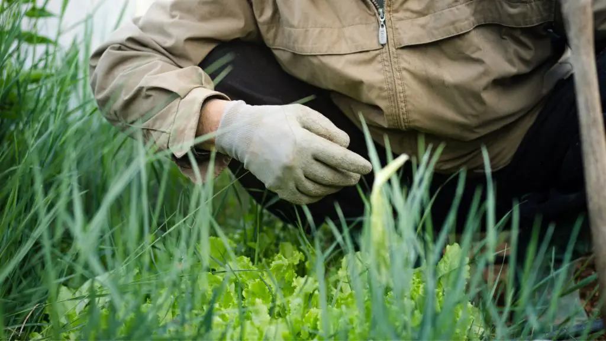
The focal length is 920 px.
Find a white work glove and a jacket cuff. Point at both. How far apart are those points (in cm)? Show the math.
White work glove: pixel (290, 149), depth ≈ 112.6 cm
Jacket cuff: pixel (189, 137), depth ≈ 117.1 cm
Offset in the image plane ≈ 13.0 cm
Depth offset = 117.1 - 112.6 = 4.5 cm
Distance = sqrt(offset in the image plane^2 + depth offset^2) = sqrt(13.0^2 + 4.5^2) = 13.8 cm
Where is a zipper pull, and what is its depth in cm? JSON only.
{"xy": [382, 28], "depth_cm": 119.6}
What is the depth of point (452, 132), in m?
1.24
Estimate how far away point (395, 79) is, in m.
1.21
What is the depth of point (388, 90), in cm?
121.1
